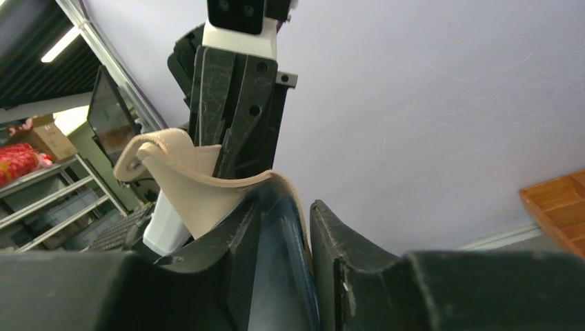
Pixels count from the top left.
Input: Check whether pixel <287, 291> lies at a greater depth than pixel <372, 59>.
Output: nope
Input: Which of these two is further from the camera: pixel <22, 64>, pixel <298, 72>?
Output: pixel <22, 64>
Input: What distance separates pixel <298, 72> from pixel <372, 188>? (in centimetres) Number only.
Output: 30.8
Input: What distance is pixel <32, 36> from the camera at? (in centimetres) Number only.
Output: 286.0
